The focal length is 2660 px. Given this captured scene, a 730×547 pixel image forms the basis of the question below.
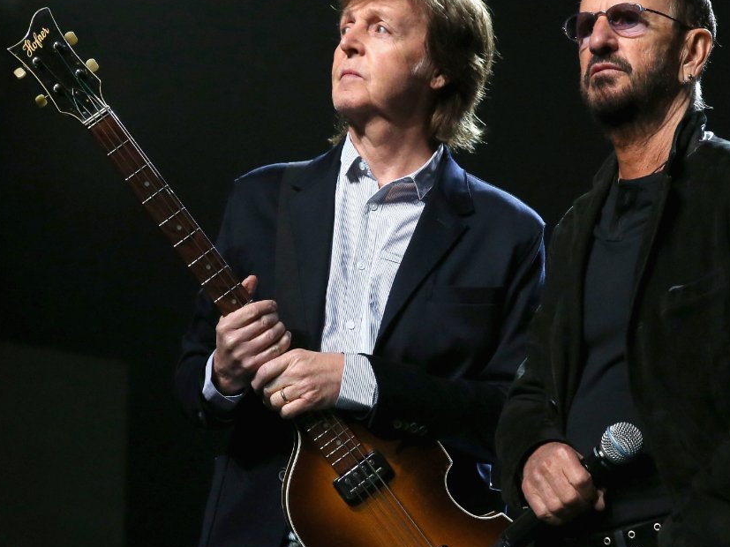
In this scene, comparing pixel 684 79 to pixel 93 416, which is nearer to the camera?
pixel 684 79

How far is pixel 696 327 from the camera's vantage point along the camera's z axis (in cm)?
317

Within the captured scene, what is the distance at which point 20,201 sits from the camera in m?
14.3

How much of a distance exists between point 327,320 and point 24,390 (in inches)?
458

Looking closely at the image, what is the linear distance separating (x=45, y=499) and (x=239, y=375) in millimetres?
12218

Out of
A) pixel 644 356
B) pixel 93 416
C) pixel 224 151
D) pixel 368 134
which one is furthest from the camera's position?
pixel 93 416

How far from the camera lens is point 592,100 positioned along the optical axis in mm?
3643

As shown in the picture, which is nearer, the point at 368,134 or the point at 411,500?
the point at 411,500

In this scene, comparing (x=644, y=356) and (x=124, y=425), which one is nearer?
(x=644, y=356)

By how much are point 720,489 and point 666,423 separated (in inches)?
9.1

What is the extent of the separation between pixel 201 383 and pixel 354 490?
1.27ft

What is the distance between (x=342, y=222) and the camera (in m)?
4.73

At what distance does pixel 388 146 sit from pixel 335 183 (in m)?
0.18

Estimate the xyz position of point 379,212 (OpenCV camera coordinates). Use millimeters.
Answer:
(25, -111, 4790)

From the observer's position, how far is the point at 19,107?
13769 mm

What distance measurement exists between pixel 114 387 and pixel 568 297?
1331cm

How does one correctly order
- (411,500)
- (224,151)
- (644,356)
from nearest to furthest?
(644,356), (411,500), (224,151)

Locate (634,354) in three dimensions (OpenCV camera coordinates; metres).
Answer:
(0.33, 0.10, 3.25)

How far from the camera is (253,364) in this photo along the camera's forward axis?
13.6ft

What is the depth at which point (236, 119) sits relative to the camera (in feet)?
44.6

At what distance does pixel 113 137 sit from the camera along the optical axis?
4501 millimetres

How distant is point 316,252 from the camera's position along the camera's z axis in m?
4.59

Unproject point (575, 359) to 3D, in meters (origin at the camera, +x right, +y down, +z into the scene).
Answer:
(0.28, 0.11, 3.48)
